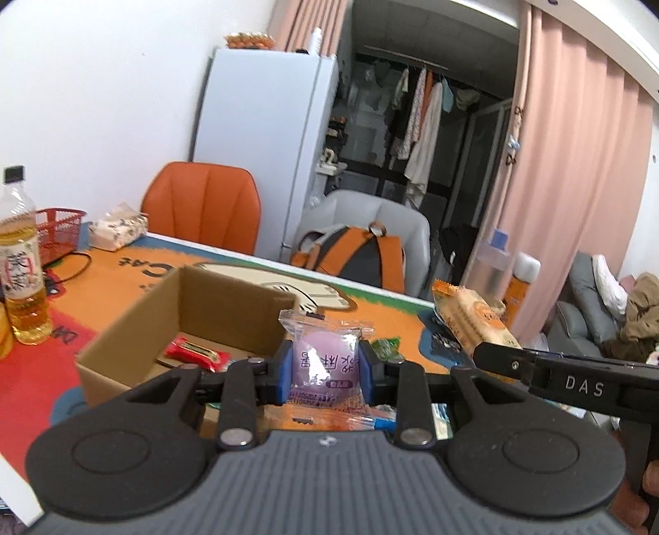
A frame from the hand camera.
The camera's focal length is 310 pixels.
Which sits further from the lens, the spot at [482, 176] or the spot at [327, 402]?
Answer:
The spot at [482, 176]
If you measured straight from the spot at [482, 176] to the spot at [410, 264] with a ruler, what would you get?
Answer:
209.3 centimeters
Is the spot at [218, 277] in front of the spot at [460, 207], as seen from the camera? True or false?
Answer:
True
depth of the spot at [410, 264]
Answer:
96.2 centimeters
